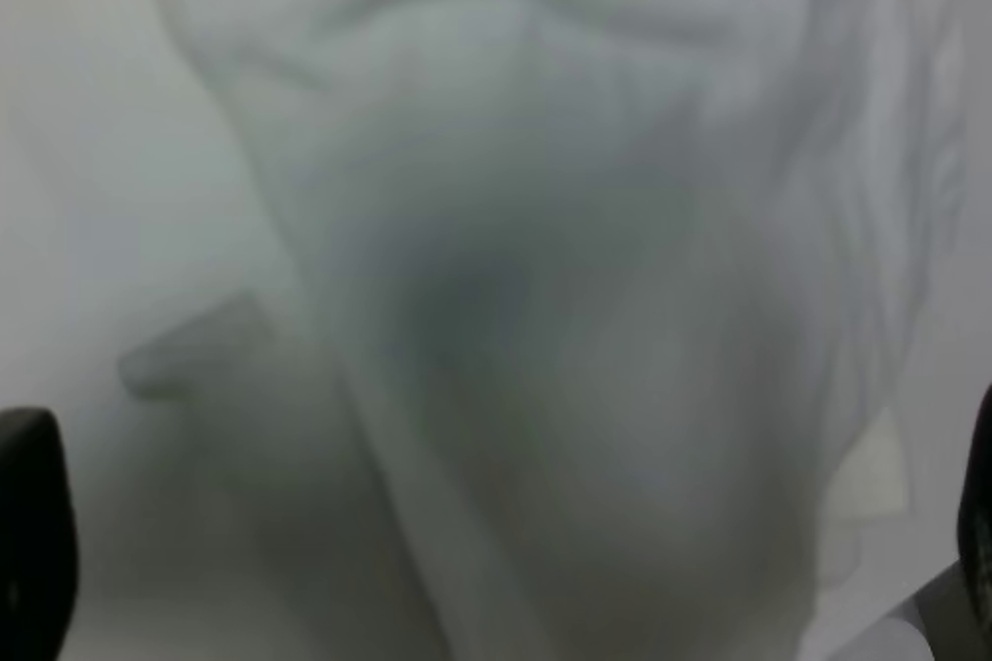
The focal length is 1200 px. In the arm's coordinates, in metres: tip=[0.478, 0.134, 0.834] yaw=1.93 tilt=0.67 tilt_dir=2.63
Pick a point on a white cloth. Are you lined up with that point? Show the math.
White cloth: at (552, 0)
Going straight down, the gripper lands at: (168, 364)
Error right in the image ≈ 0.086 m
Error up in the image ≈ 0.072 m
Image right, in the arm's axes = (cos(yaw), sin(yaw)) = (cos(1.93), sin(1.93)) = (-0.352, 0.936)
Image up, in the arm's axes = (-sin(yaw), cos(yaw)) = (-0.936, -0.352)
Move = error right × image right + error up × image up = 0.086 × (-0.352, 0.936) + 0.072 × (-0.936, -0.352) = (-0.098, 0.055) m
New position = tip + move = (0.478, 0.134) + (-0.098, 0.055) = (0.380, 0.189) m
Distance to move = √((-0.098)² + 0.055²) = 0.112 m
Lined up (within 0.02 m)? 0.112 ≥ 0.02, so no
